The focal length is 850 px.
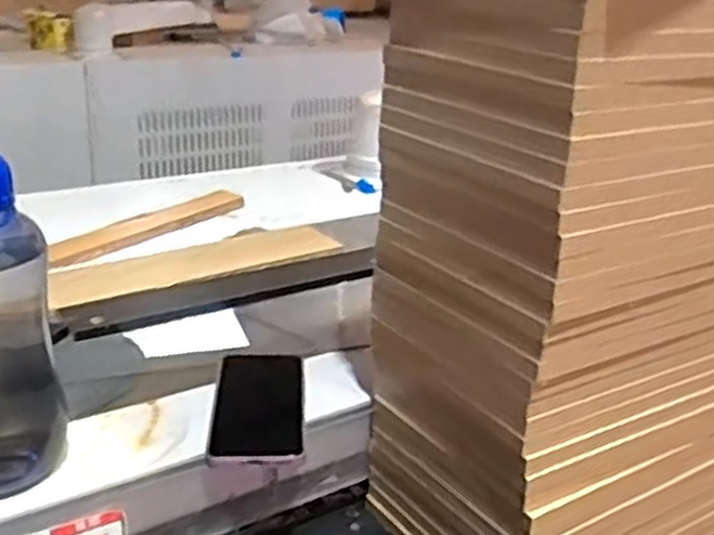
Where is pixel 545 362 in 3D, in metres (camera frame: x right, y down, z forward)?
(0.125, 0.063, 0.558)

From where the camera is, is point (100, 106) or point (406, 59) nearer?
point (406, 59)

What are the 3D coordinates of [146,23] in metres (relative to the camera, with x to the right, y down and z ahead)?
(-0.674, -0.784, 2.743)

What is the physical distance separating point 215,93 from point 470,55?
2.16m

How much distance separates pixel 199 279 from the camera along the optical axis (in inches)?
38.71

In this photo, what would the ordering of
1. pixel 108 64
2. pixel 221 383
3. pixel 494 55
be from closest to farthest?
pixel 494 55 → pixel 221 383 → pixel 108 64

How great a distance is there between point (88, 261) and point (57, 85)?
1580 mm

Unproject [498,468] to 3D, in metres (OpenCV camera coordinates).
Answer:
(0.103, 0.146, 0.612)

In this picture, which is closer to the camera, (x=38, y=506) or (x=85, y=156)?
(x=38, y=506)

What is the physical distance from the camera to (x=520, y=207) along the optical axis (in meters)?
0.54

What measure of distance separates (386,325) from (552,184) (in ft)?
0.76

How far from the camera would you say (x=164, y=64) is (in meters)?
2.52

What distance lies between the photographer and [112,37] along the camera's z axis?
2.51 meters

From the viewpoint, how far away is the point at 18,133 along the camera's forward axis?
2404 millimetres

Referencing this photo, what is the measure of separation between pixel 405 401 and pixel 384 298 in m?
0.09

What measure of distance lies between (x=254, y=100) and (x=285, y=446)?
7.046 feet

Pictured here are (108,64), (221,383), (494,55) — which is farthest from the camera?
(108,64)

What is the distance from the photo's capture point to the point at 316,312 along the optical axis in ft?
3.04

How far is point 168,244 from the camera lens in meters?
1.09

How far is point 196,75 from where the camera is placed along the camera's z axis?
8.406 feet

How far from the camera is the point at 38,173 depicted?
2483mm

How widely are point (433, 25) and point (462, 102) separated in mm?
60

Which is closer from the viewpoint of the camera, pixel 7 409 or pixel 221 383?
pixel 7 409
